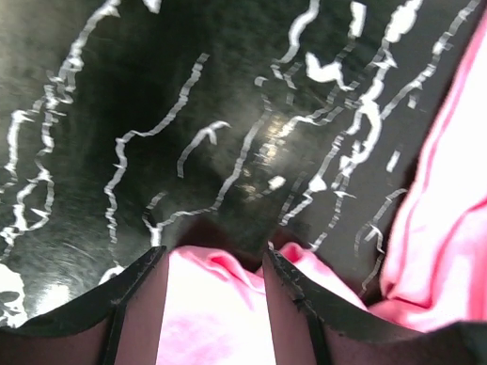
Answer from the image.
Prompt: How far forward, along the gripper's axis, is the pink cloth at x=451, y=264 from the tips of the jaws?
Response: That'd be 2.8 cm.

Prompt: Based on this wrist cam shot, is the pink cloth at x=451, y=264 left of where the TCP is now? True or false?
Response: False

